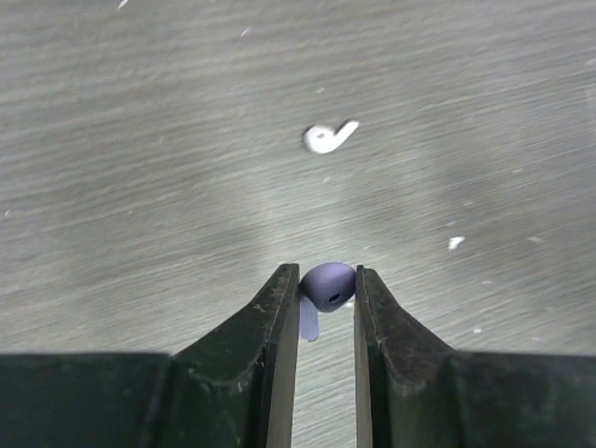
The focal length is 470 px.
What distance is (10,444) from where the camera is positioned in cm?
3.2

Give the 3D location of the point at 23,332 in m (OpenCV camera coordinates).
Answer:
(-0.140, 0.055, 0.250)

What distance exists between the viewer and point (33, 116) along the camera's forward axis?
24.7 cm

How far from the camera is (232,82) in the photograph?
0.884ft

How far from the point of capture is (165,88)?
26.1 centimetres

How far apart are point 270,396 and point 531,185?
302mm

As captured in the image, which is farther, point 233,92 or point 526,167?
point 526,167

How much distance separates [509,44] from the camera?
311mm

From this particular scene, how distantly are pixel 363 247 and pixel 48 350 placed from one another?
18.1 cm

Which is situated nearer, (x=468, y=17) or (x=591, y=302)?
(x=468, y=17)

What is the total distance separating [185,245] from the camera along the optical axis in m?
0.267

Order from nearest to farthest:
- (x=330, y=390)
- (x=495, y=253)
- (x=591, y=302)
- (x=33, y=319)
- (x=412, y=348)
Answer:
(x=412, y=348) → (x=33, y=319) → (x=330, y=390) → (x=495, y=253) → (x=591, y=302)

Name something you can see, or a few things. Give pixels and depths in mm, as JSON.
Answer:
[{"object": "white comma-shaped scrap", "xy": [330, 137], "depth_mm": 275}, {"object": "pale lavender earbud", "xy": [331, 286], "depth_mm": 137}]

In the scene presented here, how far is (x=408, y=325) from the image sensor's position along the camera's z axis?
0.311 feet

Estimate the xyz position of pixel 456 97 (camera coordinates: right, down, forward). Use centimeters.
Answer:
(10.4, -8.3, 30.3)

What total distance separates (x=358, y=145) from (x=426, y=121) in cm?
4.9

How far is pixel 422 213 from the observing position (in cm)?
30.0

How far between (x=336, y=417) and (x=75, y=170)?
20.7 cm
